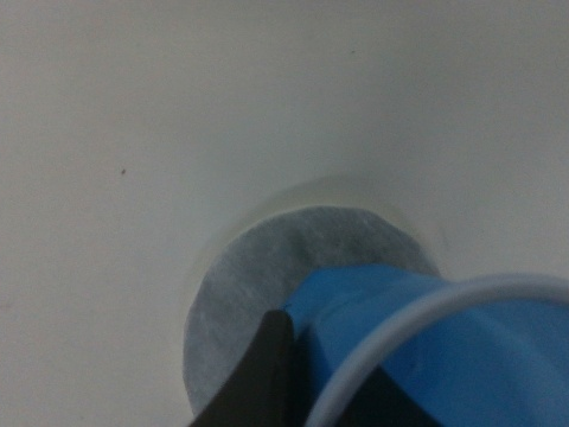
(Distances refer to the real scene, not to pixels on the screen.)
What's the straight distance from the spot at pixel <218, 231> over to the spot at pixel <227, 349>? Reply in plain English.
approx 39 millimeters
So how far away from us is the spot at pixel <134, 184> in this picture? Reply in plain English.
The spot at pixel <134, 184> sits about 173 millimeters away.
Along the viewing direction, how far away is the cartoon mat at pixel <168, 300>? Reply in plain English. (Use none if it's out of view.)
none
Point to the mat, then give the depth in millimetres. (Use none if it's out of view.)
<263, 285>, 180 millimeters
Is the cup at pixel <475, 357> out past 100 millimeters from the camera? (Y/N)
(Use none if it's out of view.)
Y
